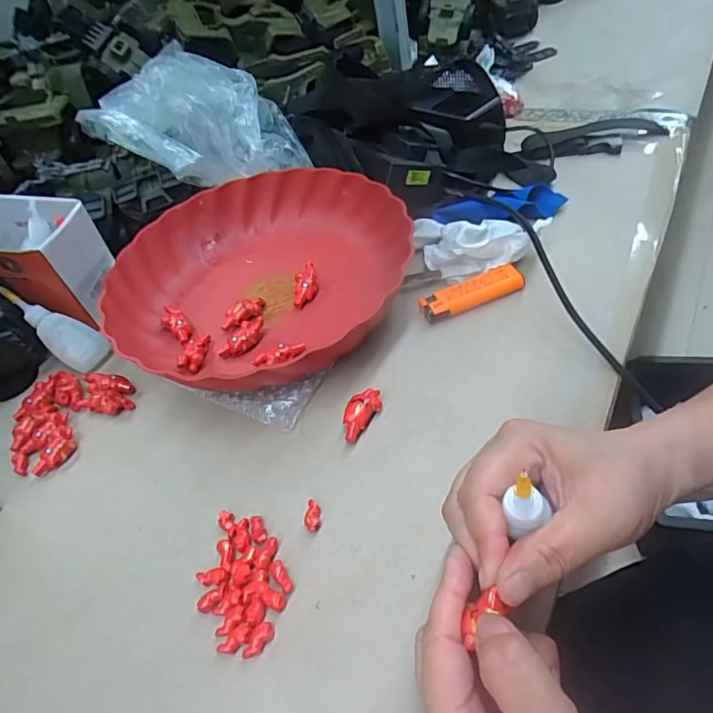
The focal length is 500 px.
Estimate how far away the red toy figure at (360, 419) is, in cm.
33.1
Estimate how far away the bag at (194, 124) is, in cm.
48.4
